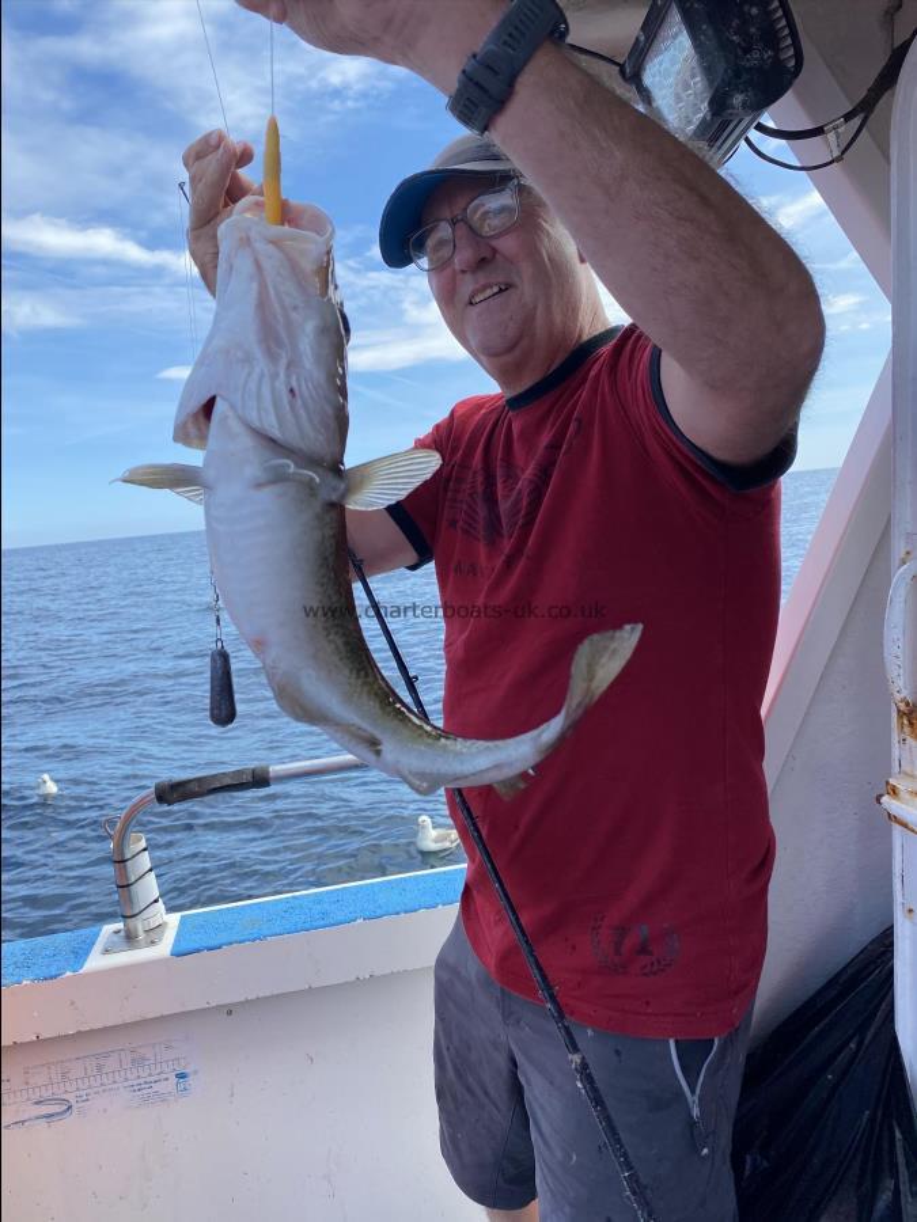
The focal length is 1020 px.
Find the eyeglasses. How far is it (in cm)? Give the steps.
Location: (474, 217)
Edges: (412, 258), (518, 194)
Size in the image = √((518 − 412)² + (258 − 194)²) = 124 px
Physical size ≈ 14.2 cm
Distance from the camera = focal length × physical size ÷ size in the image = 1020 × 14.2 ÷ 124 = 116.8 cm
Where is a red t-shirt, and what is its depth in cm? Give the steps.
Location: (670, 718)
Edges: (572, 355), (654, 1033)
Size in the image = √((654 − 572)² + (1033 − 355)²) = 683 px
Physical size ≈ 66.0 cm
Distance from the camera = focal length × physical size ÷ size in the image = 1020 × 66.0 ÷ 683 = 98.6 cm
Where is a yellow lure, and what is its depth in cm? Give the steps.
Location: (272, 175)
Edges: (272, 114), (273, 224)
Size in the image = √((273 − 272)² + (224 − 114)²) = 110 px
Physical size ≈ 8.9 cm
Distance from the camera = focal length × physical size ÷ size in the image = 1020 × 8.9 ÷ 110 = 82.5 cm
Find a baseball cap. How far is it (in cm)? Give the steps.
Location: (425, 186)
Edges: (379, 242), (489, 139)
Size in the image = √((489 − 379)² + (242 − 139)²) = 151 px
Physical size ≈ 17.5 cm
Distance from the camera = focal length × physical size ÷ size in the image = 1020 × 17.5 ÷ 151 = 118.2 cm
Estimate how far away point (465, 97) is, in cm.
70.2
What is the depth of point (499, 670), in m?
1.040
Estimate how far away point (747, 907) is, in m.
1.001
